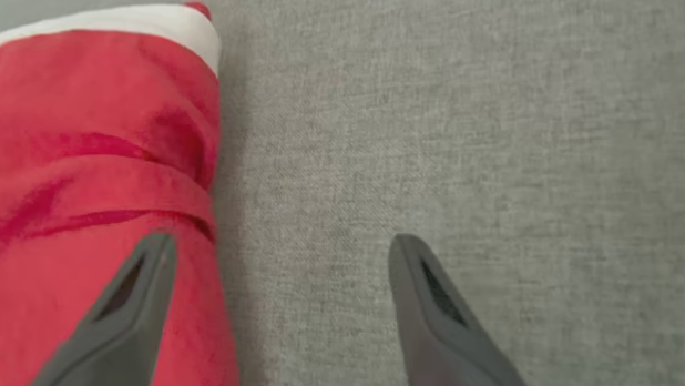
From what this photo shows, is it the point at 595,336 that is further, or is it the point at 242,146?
the point at 242,146

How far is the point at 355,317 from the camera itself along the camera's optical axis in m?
0.133

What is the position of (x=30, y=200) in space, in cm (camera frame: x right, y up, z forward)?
(-8.3, -0.2, 14.0)

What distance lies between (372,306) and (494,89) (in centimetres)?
6.0

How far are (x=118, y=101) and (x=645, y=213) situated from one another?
12.4 centimetres

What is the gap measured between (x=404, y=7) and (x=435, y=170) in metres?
0.053

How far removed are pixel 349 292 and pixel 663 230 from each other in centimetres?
6.7

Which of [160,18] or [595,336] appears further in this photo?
[160,18]

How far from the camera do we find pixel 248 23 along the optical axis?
0.189 meters

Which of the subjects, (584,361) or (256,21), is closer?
(584,361)

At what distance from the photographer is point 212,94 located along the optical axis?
158mm

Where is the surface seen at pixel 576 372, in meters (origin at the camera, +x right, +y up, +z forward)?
(0.045, -0.034, 0.111)

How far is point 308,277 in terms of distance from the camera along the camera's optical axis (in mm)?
142

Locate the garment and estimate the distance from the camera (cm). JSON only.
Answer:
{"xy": [2, 215], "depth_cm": 14.1}

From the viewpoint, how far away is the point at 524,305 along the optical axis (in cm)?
11.8

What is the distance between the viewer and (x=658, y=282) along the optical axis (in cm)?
10.9

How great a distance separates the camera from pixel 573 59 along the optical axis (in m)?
0.130

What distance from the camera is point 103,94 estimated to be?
0.140 meters
